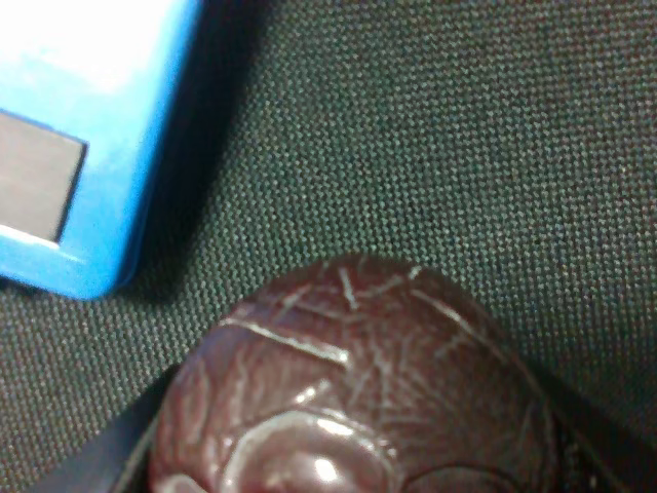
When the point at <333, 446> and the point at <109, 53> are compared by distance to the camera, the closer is the point at <333, 446>.
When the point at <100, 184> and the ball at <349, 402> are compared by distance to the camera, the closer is the ball at <349, 402>.
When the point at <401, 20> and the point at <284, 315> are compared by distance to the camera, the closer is the point at <284, 315>.
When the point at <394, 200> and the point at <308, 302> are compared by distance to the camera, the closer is the point at <308, 302>.
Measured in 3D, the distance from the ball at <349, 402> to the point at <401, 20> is 9 centimeters.
